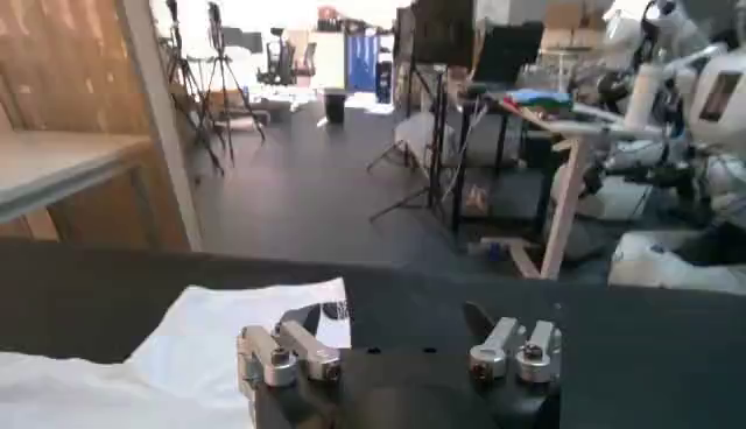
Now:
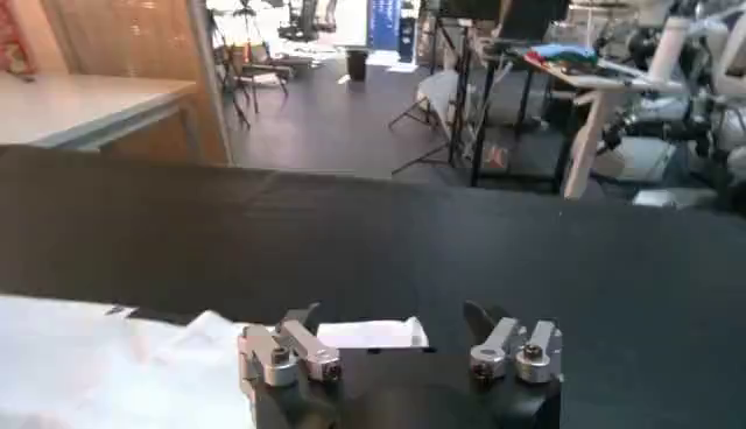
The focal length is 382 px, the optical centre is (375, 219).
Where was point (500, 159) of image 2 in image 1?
[480, 201]
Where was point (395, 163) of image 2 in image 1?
[373, 209]
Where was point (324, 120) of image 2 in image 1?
[302, 164]
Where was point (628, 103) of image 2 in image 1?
[606, 146]
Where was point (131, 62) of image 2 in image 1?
[80, 117]
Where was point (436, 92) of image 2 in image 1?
[413, 135]
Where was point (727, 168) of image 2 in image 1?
[711, 208]
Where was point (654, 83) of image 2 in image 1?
[631, 128]
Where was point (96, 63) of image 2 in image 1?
[42, 118]
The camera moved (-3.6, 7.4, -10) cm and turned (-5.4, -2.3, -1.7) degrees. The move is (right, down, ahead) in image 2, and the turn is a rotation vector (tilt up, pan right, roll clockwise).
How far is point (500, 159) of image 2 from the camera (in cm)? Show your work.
Match in image 1: (480, 201)
Lens distortion: small
Without the rotation = (480, 201) rotated by (5.4, 2.3, 1.7) degrees = (499, 168)
Parallax in y = 168 - 159 = 9 px, too small to triangulate
Estimated depth ≈ 269.5 cm
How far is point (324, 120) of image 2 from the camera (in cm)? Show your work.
Match in image 1: (302, 164)
Lens distortion: small
Without the rotation = (302, 164) rotated by (5.4, 2.3, 1.7) degrees = (319, 125)
Parallax in x = 319 - 324 = -5 px, too small to triangulate
Estimated depth ≈ 358.8 cm
